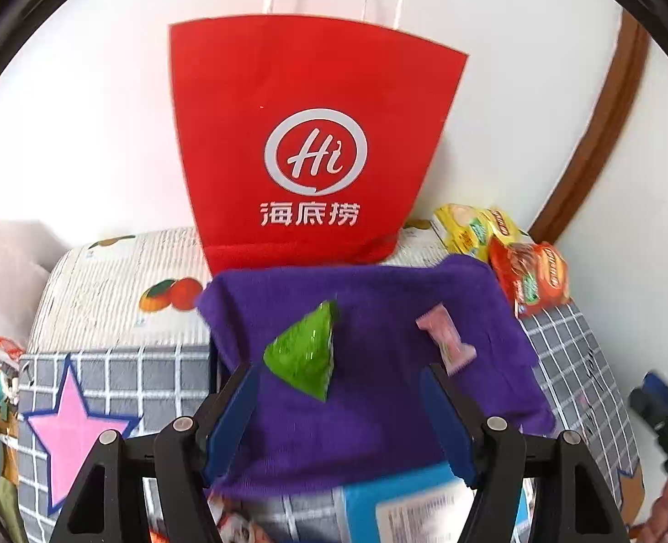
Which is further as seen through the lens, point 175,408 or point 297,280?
point 297,280

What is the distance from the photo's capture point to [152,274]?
0.299m

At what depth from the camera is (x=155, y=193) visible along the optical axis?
1.013 feet

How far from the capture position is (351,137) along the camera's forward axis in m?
0.209

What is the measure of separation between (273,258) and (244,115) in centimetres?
15.9

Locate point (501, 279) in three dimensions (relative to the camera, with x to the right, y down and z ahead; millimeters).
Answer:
(224, 7, 328)

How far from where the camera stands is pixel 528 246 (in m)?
0.340

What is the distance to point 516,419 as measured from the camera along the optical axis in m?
0.218

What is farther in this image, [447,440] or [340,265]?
[340,265]

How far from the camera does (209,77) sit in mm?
145

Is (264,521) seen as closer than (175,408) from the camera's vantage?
Yes

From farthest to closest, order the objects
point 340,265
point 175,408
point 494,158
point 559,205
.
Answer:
point 559,205
point 494,158
point 340,265
point 175,408

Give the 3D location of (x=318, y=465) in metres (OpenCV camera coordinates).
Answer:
(-0.014, 0.156, 0.188)

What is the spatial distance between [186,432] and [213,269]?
0.837ft

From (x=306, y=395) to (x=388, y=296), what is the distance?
14.2 centimetres

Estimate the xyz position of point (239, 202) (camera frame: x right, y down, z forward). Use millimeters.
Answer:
(-85, -63, 240)

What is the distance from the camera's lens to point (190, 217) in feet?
1.155

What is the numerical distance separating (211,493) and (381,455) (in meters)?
0.147

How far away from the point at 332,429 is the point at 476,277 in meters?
0.251

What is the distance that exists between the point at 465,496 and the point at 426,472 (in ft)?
0.129

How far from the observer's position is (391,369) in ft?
0.859

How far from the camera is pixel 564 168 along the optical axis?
43.6 centimetres

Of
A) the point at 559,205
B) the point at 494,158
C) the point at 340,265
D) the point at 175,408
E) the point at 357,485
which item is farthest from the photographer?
the point at 559,205
